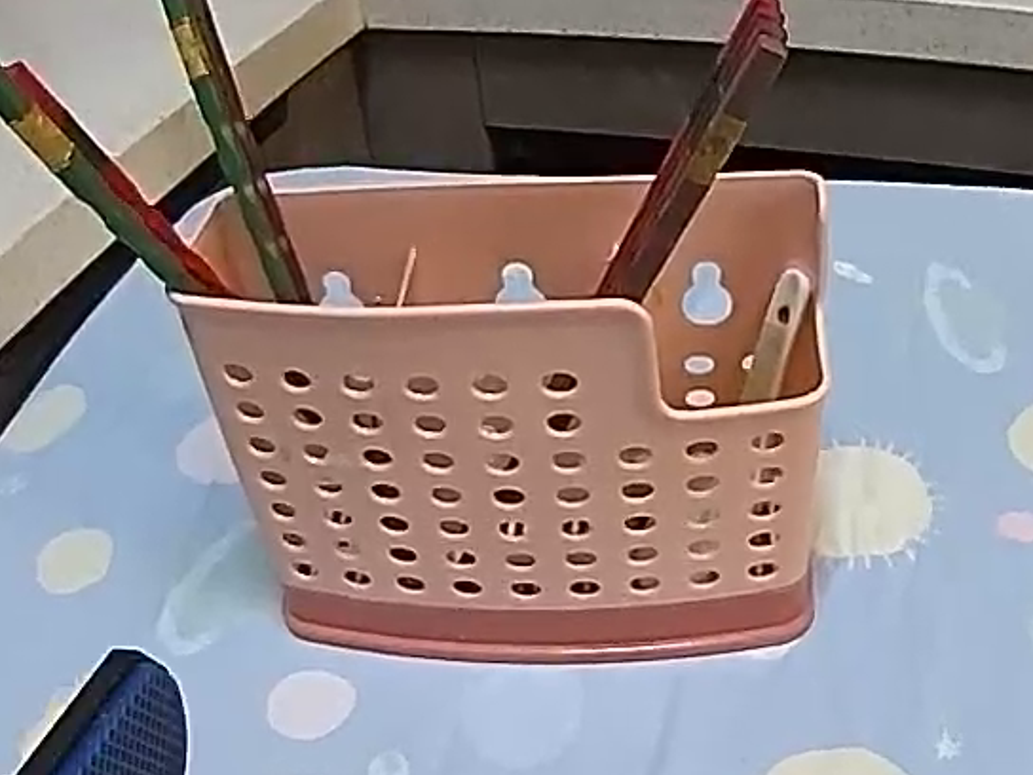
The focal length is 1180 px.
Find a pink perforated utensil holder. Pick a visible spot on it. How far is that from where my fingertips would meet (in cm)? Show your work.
Where the fingertips would meet: pixel (671, 659), depth ~ 12.9 cm
Pink perforated utensil holder: pixel (513, 416), depth ~ 32.1 cm
Forward = object depth - fingertip depth = 32.1 - 12.9 = 19.2 cm
Right of the fingertips ~ -4.1 cm
Down from the fingertips ~ -1.4 cm
Total distance = sqrt(forward**2 + right**2 + down**2) = sqrt(19.2**2 + (-4.1)**2 + (-1.4)**2) = 19.7 cm
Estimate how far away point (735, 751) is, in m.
0.35
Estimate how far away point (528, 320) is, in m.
0.30
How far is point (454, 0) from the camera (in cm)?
77.1
